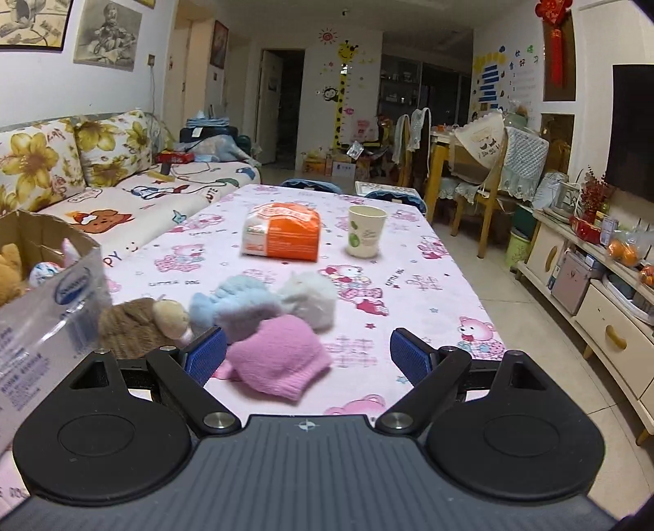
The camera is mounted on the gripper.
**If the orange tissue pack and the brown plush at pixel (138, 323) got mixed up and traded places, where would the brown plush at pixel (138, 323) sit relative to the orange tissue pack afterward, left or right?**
right

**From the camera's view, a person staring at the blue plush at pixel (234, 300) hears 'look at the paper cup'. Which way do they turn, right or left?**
right

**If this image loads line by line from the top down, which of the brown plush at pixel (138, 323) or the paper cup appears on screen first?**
the paper cup

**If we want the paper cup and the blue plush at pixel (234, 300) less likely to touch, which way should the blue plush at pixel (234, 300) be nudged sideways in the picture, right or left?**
left

